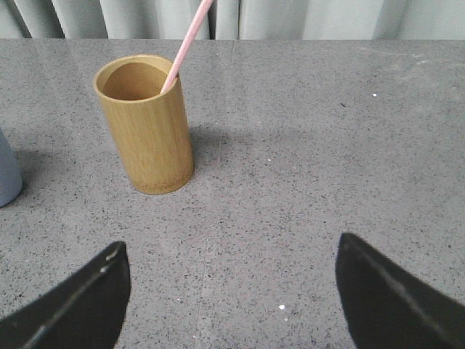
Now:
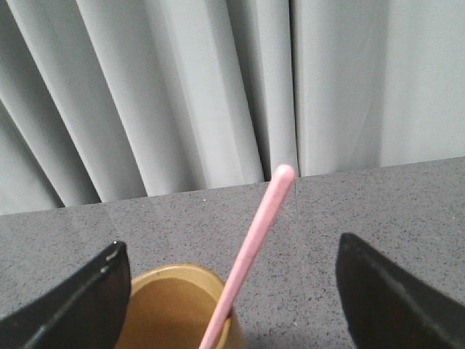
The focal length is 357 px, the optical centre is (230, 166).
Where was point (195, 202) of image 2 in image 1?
[150, 47]
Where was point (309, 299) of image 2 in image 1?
[228, 112]
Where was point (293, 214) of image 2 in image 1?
[228, 64]
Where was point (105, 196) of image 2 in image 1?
[69, 33]
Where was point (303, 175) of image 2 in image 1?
[240, 38]
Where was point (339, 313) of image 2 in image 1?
[245, 120]
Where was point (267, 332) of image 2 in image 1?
[197, 126]
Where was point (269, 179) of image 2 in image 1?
[213, 37]
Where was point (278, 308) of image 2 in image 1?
[206, 115]
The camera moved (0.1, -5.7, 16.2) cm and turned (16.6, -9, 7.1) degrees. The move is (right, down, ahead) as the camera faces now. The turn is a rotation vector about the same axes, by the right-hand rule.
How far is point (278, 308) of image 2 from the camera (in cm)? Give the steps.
Same point in image 1: (206, 115)
Lens distortion: small
Corrected for the turn = (206, 115) rotated by (-16.6, 9, -7.1) degrees = (263, 219)
Shift in y = 219 - 308 = -89 px
Pixels from centre = 219 - 166 = 53 px
Depth = (focal length · move down - pixels from centre · move ahead) / shift = (357 · (-5.7) - 53 · 16.2) / (-89) = (-2034.9 - 858.6) / (-89) = -2893.5 / (-89) = 32.5 cm
